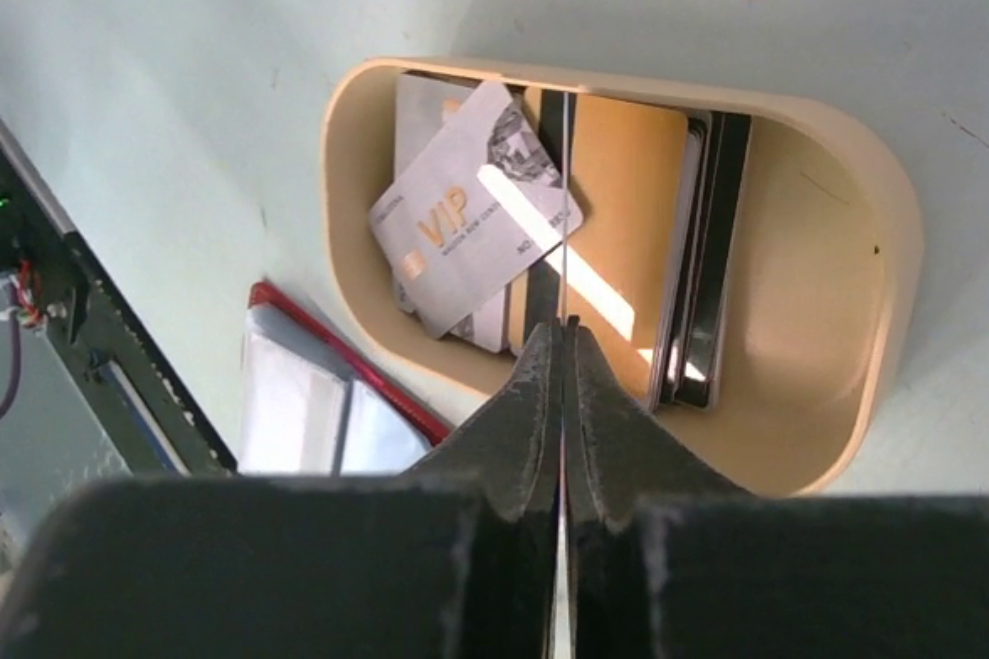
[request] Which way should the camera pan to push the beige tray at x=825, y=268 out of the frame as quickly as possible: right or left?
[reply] Left
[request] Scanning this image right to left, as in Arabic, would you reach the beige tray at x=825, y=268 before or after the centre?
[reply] Before
